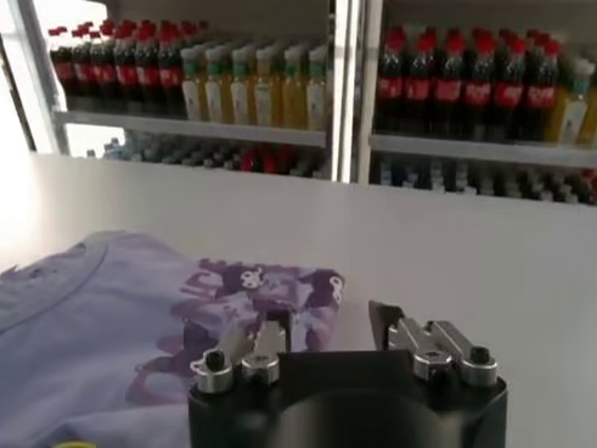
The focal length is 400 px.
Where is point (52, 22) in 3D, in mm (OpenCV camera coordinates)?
(-1094, -897, 1872)

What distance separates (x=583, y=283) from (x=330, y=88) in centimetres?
69.8

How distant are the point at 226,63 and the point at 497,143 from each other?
743 millimetres

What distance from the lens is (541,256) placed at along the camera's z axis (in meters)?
0.409

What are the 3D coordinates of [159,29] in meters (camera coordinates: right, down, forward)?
(-0.420, -0.589, 1.256)

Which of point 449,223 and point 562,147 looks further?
point 562,147

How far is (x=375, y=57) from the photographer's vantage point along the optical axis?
38.30 inches

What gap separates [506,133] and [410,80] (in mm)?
271

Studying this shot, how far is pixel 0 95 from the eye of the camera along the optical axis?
2.141 meters

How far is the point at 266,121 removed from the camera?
1.124 meters

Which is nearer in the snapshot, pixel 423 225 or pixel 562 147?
pixel 423 225

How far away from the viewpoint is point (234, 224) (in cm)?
48.0

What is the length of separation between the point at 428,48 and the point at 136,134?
1049mm

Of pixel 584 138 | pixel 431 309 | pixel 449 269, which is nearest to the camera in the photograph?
pixel 431 309

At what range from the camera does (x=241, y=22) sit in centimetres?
135.2

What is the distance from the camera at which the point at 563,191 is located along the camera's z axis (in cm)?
104.9

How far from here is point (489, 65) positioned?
91.6cm
